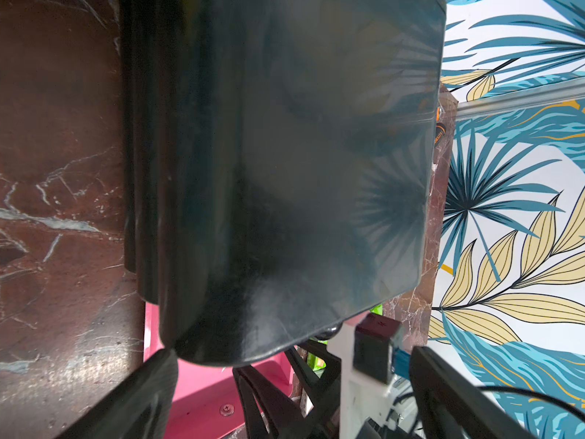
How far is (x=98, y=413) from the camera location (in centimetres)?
6.2

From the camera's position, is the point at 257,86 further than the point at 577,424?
No

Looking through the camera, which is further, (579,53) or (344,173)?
(579,53)

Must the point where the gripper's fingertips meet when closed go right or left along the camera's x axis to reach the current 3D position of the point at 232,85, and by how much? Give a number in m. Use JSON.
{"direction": "left", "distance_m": 0.023}

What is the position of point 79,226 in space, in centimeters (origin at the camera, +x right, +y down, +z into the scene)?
(-17.3, 0.5, 19.9)

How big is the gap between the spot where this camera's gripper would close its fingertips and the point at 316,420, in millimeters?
125

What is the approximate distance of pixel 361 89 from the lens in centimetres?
14.3

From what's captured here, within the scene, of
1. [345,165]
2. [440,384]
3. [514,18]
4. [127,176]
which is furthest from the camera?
[514,18]

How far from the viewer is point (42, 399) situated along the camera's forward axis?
0.195 metres

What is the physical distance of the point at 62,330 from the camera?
0.198 metres

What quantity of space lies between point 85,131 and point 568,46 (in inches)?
31.40

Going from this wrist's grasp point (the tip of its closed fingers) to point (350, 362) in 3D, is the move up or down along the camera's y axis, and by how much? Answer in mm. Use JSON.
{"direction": "down", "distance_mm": 44}

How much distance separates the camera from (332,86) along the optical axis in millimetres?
128

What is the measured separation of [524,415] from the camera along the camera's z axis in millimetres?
613

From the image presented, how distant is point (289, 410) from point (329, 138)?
183mm

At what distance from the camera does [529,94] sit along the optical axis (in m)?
0.621

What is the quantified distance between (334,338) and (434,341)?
2.597 ft

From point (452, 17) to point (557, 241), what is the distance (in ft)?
1.775

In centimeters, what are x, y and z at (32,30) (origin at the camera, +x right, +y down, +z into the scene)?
(-18.3, -12.5, 17.2)

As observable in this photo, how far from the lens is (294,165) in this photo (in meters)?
0.117

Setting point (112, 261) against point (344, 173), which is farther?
point (112, 261)

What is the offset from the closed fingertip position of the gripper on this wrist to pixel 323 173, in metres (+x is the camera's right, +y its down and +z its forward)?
(0.016, -0.073, 0.033)

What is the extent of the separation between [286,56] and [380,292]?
0.136 metres

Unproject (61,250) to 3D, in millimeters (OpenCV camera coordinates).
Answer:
(-183, 23, 193)

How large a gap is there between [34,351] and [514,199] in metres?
0.924

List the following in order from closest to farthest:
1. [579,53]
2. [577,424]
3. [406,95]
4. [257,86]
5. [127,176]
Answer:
[257,86] < [406,95] < [127,176] < [579,53] < [577,424]

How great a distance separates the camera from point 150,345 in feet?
0.785
